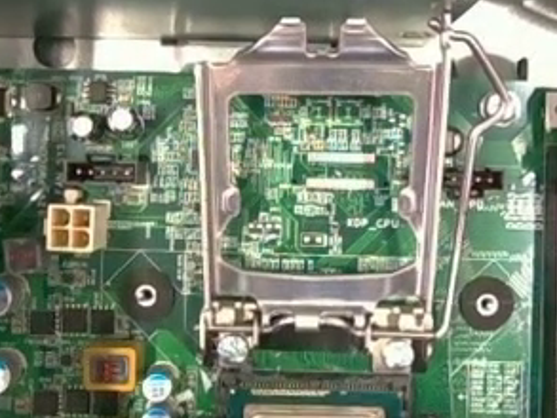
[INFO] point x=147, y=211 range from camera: 168 millimetres
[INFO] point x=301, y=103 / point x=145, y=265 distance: 50 millimetres
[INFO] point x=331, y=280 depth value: 162 millimetres
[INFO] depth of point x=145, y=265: 169 millimetres
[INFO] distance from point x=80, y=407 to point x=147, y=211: 46 millimetres
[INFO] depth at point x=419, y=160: 149 millimetres
